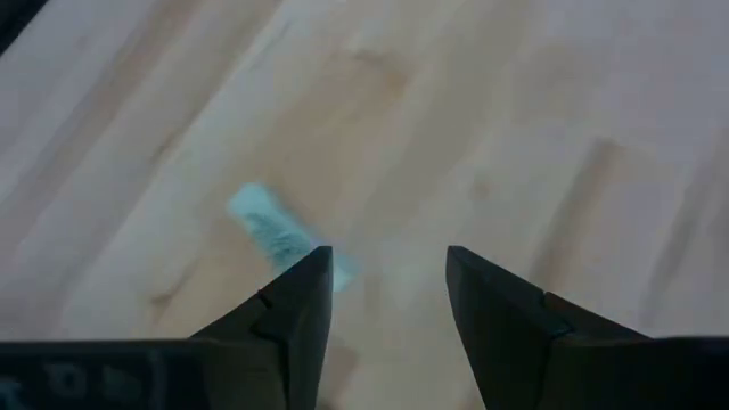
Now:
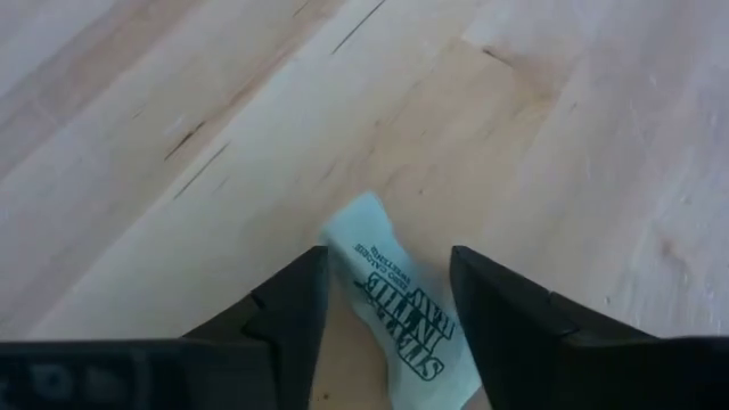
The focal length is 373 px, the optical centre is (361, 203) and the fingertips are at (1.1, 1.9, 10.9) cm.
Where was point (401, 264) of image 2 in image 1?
[282, 219]
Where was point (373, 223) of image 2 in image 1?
[257, 202]
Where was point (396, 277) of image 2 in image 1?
[276, 229]
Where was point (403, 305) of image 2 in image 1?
[280, 243]
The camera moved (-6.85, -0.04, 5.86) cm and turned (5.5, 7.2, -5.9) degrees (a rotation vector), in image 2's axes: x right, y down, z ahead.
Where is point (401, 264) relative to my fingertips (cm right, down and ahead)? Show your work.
In image 1: (282, 219)
Lens distortion: small
With the camera's turn undone = (282, 219) rotated by (-5.5, -7.2, 5.9) degrees = (227, 245)
Shift in x = 227 - 401 = -174 px
Pixels from centre = 227 - 361 = -134 px
Depth = (focal length · move right - pixels from centre · move ahead) / shift = (373 · (-6.85) - (-134) · 5.86) / (-174) = (-2555.05 - (-785.24)) / (-174) = -1769.81 / (-174) = 10.2 cm
Right of the camera = (x - centre x) · depth / focal length = (401 - 361) · 10.2 / 373 = 1.1 cm
Down from the camera = (y - centre y) · depth / focal length = (264 - 203) · 10.2 / 373 = 1.7 cm
From the fingertips = (right, down, depth) - fingertips = (1.1, 1.7, 10.2) - (1.1, 1.9, 10.9) = (0.0, -0.2, -0.7) cm
Would the fingertips close on that exact spot? yes
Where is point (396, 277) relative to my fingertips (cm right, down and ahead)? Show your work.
In image 1: (276, 229)
Lens distortion: small
With the camera's turn undone = (276, 229) rotated by (-5.5, -7.2, 5.9) degrees = (220, 255)
Shift in x = 220 - 396 = -176 px
Pixels from centre = 220 - 361 = -141 px
Depth = (focal length · move right - pixels from centre · move ahead) / shift = (373 · (-6.85) - (-141) · 5.86) / (-176) = (-2555.05 - (-826.26)) / (-176) = -1728.79 / (-176) = 9.8 cm
Right of the camera = (x - centre x) · depth / focal length = (396 - 361) · 9.8 / 373 = 0.9 cm
Down from the camera = (y - centre y) · depth / focal length = (277 - 203) · 9.8 / 373 = 1.9 cm
From the fingertips = (right, down, depth) - fingertips = (0.9, 1.9, 9.8) - (1.1, 1.9, 10.9) = (-0.2, 0.0, -1.1) cm
Would the fingertips close on that exact spot? yes
